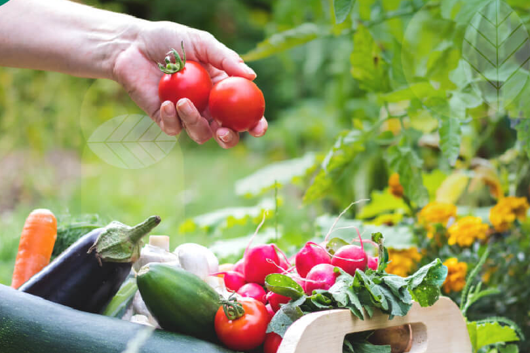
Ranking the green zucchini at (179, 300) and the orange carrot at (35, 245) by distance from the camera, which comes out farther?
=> The orange carrot
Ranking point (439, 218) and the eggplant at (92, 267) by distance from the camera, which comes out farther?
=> Point (439, 218)
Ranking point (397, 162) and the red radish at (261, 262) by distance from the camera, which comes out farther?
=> Point (397, 162)
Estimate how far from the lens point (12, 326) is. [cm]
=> Around 97.2 centimetres
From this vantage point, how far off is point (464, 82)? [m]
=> Around 1.294 metres
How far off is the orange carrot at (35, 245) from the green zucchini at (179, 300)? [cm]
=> Around 27.7 centimetres
